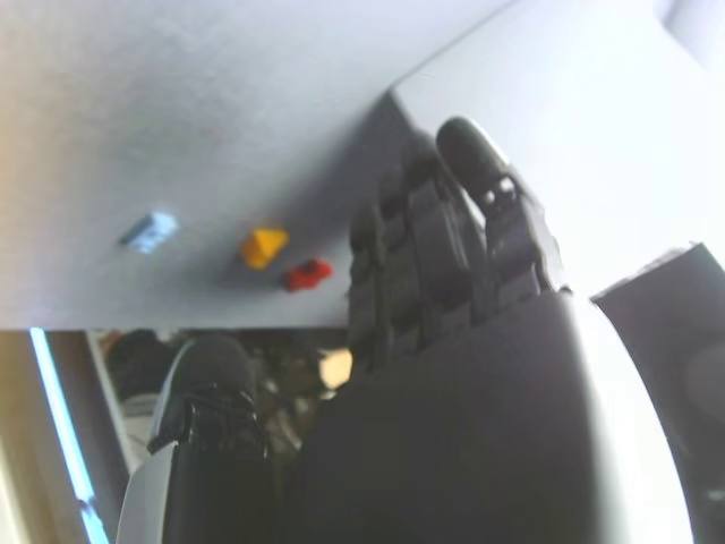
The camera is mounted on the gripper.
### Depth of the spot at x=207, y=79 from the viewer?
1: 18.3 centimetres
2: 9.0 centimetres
1: 18.3 centimetres

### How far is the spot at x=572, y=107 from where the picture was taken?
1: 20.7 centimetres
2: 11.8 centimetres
1: 20.7 centimetres

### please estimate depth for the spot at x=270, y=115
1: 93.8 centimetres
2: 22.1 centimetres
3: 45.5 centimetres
2: 22.1 centimetres

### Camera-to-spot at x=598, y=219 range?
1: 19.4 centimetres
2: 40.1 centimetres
1: 19.4 centimetres

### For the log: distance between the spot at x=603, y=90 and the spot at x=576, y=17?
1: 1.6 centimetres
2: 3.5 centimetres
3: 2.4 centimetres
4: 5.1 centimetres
4: 5.1 centimetres

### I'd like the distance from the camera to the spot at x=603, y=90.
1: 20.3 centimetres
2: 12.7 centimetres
1: 20.3 centimetres

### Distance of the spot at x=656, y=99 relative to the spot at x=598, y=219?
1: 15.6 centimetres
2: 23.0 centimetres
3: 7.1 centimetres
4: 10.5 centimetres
3: 7.1 centimetres

